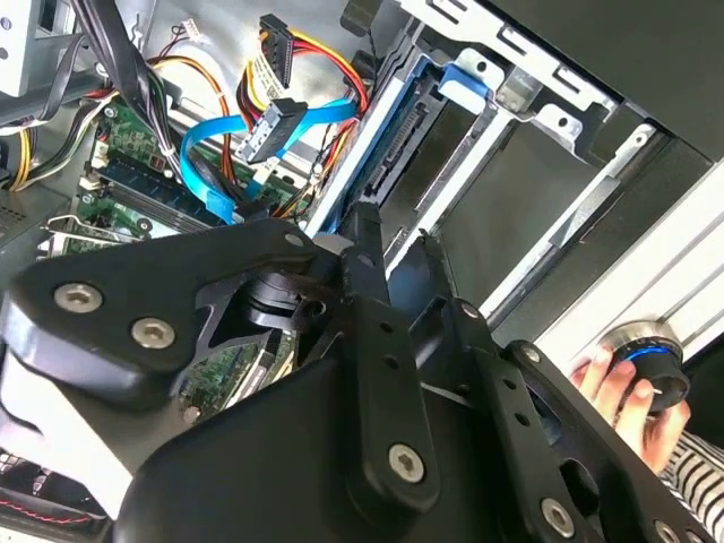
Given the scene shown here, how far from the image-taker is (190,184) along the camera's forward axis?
0.540 feet

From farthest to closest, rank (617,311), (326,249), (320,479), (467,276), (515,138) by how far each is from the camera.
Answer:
(617,311) > (515,138) > (467,276) > (326,249) > (320,479)

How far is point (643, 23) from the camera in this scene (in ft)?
0.420

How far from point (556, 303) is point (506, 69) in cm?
9.1

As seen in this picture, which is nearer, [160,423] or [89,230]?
[160,423]

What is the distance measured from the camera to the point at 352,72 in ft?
0.666

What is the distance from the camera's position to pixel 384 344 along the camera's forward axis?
0.279ft

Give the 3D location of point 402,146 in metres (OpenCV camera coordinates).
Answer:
(0.016, -0.047, 0.170)

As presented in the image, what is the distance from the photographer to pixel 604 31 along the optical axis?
129mm

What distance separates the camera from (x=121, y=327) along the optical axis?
2.60 inches

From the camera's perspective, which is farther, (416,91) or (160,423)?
(416,91)

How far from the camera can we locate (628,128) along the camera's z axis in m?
0.148

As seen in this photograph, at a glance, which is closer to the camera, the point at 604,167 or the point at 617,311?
the point at 604,167

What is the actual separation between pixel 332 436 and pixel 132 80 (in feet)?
0.673

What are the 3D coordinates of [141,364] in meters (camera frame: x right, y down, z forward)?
(-0.031, 0.013, 0.063)

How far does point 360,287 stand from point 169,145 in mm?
184

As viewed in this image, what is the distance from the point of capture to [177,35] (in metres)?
0.278

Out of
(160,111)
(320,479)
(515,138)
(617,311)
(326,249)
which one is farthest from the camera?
(617,311)

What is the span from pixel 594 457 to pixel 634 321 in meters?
0.363

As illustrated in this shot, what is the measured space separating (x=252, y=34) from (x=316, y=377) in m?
0.275

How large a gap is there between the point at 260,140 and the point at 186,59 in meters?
0.178

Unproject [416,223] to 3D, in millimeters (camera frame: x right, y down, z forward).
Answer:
(23, -19, 185)

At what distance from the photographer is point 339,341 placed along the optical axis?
0.091m
